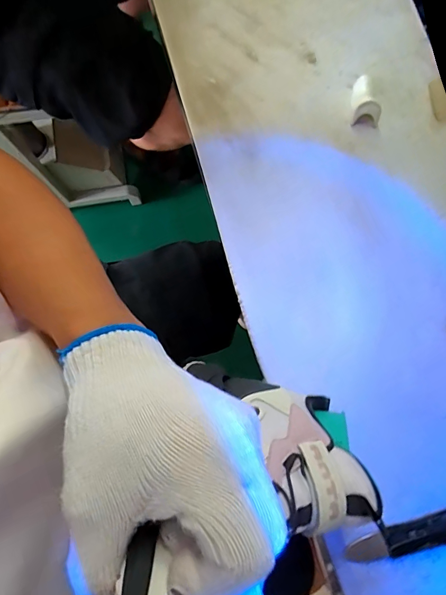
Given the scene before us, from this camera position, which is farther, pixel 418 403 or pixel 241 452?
pixel 418 403

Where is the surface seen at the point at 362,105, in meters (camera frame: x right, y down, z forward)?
(0.149, -0.205, 0.403)

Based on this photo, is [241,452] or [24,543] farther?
[24,543]

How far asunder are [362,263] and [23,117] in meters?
0.70

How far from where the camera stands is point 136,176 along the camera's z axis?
1.21 m

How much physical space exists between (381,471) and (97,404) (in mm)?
287

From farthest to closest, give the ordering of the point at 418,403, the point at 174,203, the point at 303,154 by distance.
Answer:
the point at 174,203
the point at 303,154
the point at 418,403

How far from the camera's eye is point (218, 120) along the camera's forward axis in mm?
427

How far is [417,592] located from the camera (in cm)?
34.8

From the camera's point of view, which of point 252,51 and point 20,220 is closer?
point 20,220

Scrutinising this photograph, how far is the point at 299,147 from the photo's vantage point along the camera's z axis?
41.6cm

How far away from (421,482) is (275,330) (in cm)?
19.8

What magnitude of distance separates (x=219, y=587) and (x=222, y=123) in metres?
0.41

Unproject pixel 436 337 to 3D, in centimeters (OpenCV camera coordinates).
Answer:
(21.7, 4.1, 38.4)

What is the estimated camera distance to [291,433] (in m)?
0.29

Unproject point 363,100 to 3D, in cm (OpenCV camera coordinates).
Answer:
(15.1, -21.1, 40.5)

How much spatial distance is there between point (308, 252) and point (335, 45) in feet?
0.83

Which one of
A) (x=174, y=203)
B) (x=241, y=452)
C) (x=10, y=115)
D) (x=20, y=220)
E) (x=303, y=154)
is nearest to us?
(x=241, y=452)

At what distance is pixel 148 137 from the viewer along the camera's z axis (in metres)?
0.77

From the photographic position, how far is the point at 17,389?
23.6cm

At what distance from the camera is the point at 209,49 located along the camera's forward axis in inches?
17.45

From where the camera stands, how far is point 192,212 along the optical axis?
1.13 m

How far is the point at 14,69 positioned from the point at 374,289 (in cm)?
67.7
